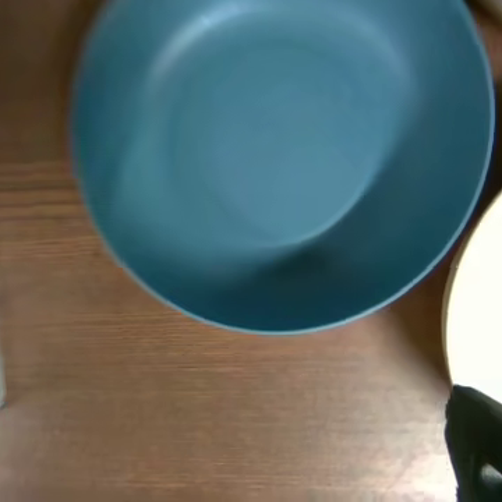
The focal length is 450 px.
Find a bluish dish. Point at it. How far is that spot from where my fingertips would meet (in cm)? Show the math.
Where the fingertips would meet: pixel (207, 415), depth ≈ 9.5 cm
Bluish dish: pixel (285, 117), depth ≈ 26.1 cm
Forward = object depth - fingertip depth = 26.1 - 9.5 = 16.6 cm
Right of the fingertips ≈ 4.5 cm
Down from the fingertips ≈ -11.1 cm
Straight-line distance = √(forward² + right² + down²) = √(16.6² + 4.5² + (-11.1)²) = 20.5 cm
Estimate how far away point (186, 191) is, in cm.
26.6
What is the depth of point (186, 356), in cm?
27.7
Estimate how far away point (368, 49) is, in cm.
24.6
